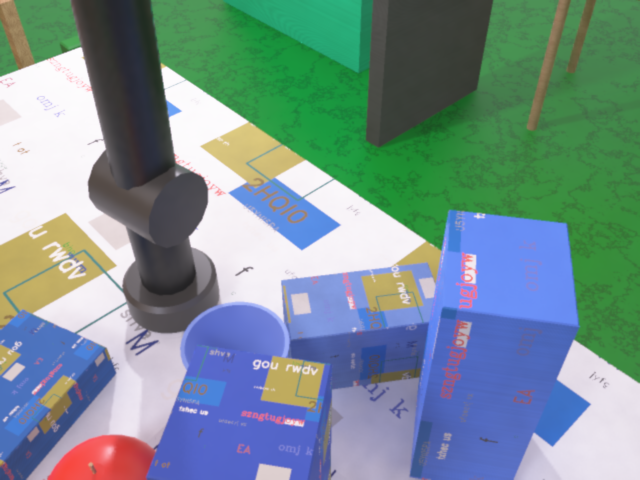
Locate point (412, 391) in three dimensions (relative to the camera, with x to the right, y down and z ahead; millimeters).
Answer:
(76, 124, 543)

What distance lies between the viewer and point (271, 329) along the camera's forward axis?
1.619 feet

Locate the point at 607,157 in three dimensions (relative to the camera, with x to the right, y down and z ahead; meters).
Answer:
(0.798, -0.229, 1.836)

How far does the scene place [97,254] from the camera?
658mm

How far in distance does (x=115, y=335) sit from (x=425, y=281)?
0.276m

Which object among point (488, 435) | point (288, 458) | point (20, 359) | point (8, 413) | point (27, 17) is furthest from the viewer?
point (27, 17)

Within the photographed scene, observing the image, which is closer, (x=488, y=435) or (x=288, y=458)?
(x=288, y=458)

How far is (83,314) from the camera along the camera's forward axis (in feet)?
1.979

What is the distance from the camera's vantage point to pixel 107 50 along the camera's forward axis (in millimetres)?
416

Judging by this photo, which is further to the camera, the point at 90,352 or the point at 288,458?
the point at 90,352

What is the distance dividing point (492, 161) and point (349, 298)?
140.8 centimetres

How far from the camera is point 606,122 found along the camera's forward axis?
1957mm

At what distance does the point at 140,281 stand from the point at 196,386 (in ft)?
0.958

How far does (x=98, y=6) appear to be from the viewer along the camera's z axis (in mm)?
397

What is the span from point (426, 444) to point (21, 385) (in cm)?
30.7

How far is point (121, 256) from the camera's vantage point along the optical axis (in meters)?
0.656

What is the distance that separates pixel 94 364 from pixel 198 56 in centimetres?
188.7

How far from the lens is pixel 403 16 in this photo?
163.7 centimetres

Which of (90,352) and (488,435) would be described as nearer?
(488,435)

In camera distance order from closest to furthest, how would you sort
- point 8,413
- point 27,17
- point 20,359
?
point 8,413
point 20,359
point 27,17

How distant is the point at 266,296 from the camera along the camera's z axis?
0.618 m

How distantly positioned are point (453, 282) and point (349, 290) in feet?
0.548

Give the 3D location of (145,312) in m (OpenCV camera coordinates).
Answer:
(-0.149, 0.062, 0.566)
